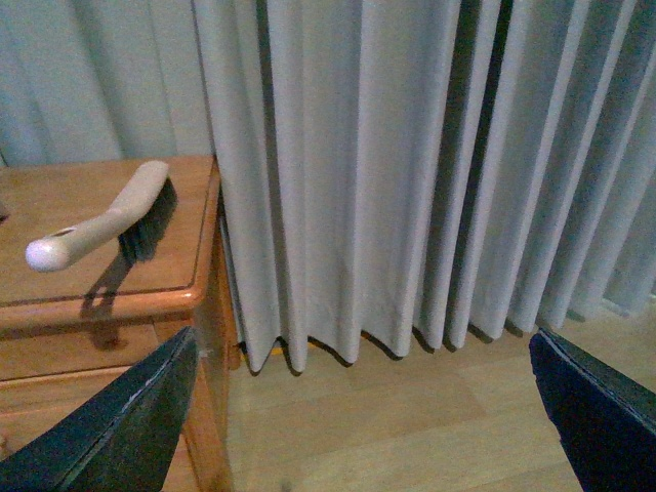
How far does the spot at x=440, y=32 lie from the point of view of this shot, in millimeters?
629 mm

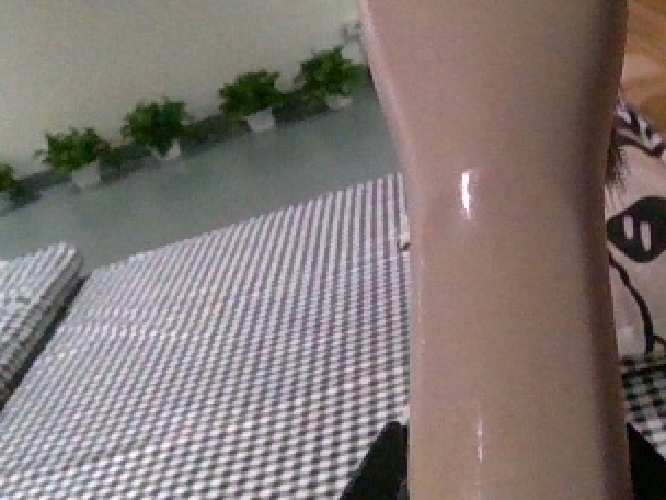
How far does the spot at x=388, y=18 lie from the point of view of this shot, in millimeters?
109 mm

